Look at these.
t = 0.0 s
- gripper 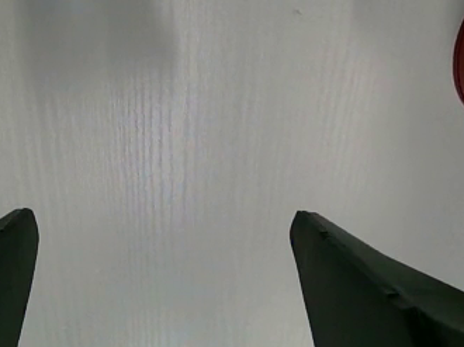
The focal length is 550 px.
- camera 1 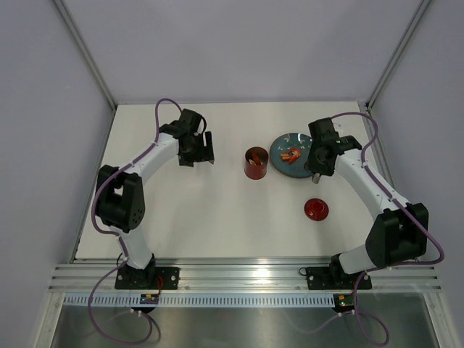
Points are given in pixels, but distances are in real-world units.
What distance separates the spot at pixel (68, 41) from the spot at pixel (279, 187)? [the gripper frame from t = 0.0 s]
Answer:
approx. 118 millimeters
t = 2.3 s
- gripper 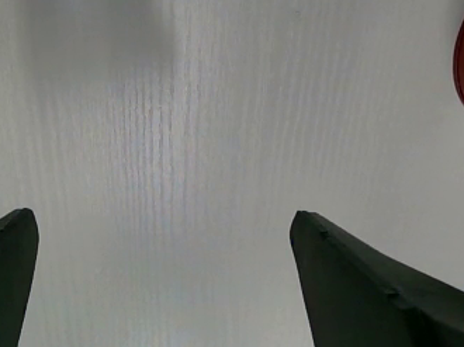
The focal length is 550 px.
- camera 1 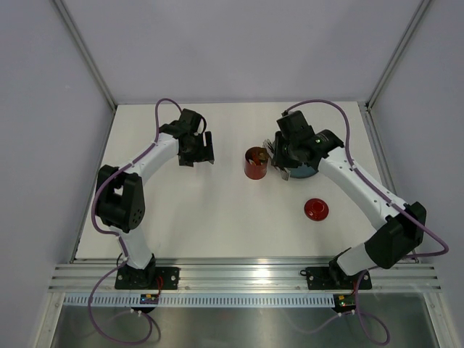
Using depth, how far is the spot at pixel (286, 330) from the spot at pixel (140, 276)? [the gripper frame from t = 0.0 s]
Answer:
approx. 93 millimeters
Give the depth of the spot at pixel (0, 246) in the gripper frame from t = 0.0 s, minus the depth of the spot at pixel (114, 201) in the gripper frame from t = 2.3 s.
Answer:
-125 millimeters
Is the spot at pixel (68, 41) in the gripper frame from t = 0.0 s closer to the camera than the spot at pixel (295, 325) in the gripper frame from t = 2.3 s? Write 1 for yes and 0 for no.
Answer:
1
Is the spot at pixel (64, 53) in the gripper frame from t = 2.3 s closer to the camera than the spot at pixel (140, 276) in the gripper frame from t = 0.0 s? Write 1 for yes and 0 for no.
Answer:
1
